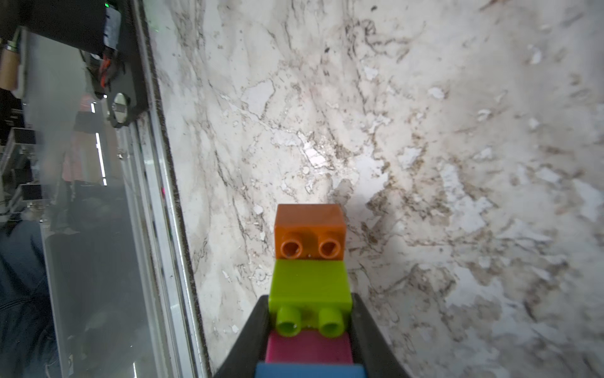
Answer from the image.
Calculate the end-effector-frame translation, excluding approach, that aligns the gripper with the lime green brick. Reply in plain English.
Move the gripper 0.2 cm to the right and 1.8 cm up.
